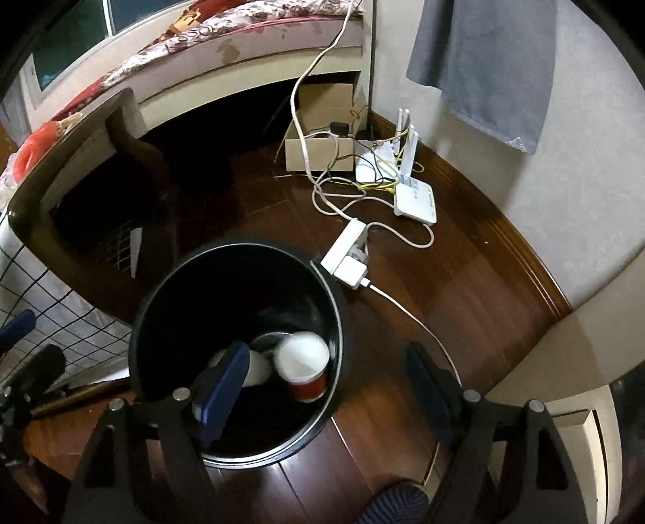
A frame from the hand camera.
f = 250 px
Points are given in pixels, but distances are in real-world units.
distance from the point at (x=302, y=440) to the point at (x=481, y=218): 65 cm
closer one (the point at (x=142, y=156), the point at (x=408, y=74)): The point at (x=408, y=74)
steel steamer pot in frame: No
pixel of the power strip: (x=344, y=245)
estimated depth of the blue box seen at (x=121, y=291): Not in view
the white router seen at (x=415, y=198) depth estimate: 58 cm
